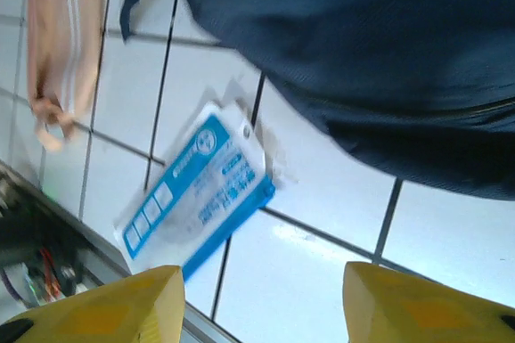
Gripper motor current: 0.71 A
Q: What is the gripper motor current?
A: It is 0.71 A.
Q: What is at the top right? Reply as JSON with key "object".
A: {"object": "dark blue fabric item with a zip"}
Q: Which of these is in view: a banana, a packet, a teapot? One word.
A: Packet
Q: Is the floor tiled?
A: Yes, it is.
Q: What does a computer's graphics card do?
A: It produces the images shown on the computer's screen.
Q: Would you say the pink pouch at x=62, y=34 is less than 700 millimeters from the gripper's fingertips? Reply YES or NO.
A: YES
